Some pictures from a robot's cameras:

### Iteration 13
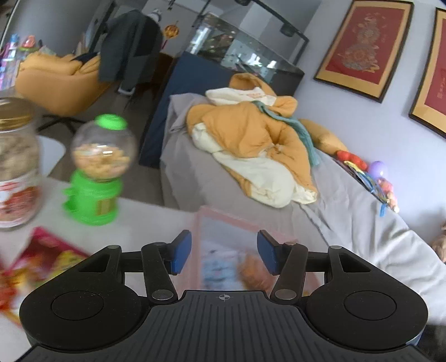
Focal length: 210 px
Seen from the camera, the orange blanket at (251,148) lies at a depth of 88.1 cm.
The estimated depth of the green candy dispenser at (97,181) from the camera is 23.8 cm.
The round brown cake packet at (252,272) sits 26.8 cm from the camera.
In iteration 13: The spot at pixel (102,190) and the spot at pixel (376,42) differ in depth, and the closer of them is the spot at pixel (102,190).

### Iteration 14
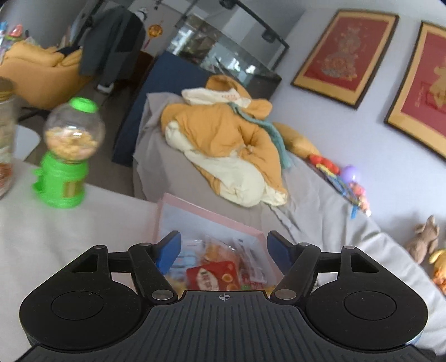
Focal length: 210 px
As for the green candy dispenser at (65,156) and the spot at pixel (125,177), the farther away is the spot at pixel (125,177).
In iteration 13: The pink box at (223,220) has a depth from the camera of 32.3 cm.
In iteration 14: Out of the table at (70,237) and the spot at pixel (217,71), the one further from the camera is the spot at pixel (217,71).
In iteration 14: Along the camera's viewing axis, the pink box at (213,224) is 34.3 cm out.
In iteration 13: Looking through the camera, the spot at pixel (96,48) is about 309.1 cm away.
